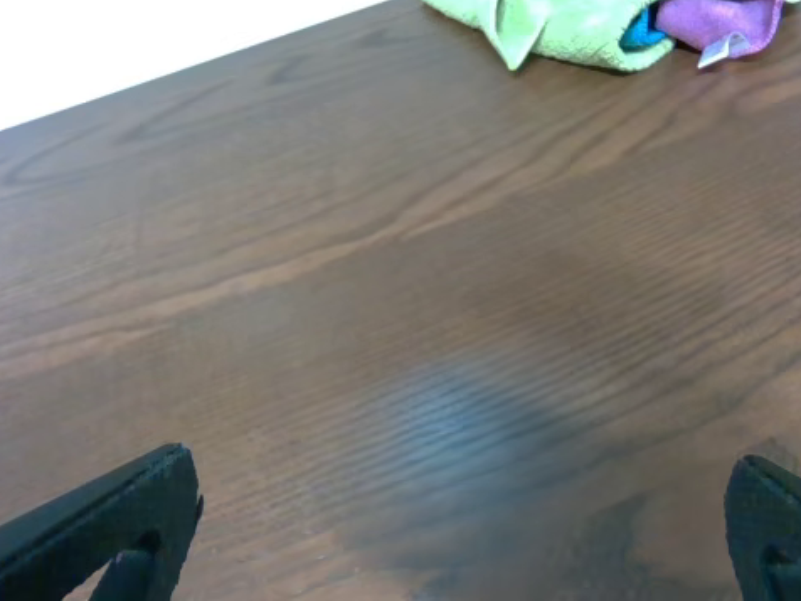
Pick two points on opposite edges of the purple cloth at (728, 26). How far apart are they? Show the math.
Physical size ~ 7.5 cm
Opposite edges: (655, 26), (776, 26)
Size in the image = 776 - 655 = 121 px
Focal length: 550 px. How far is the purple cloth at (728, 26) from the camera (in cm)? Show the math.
Depth = focal length * physical size / size in the image = 550 * 7.5 / 121 = 34.1 cm
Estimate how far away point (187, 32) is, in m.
0.541
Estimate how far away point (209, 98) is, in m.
0.478
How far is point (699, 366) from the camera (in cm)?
23.4
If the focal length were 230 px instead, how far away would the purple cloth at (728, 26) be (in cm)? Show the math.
Depth = focal length * physical size / size in the image = 230 * 7.5 / 121 = 14.3 cm
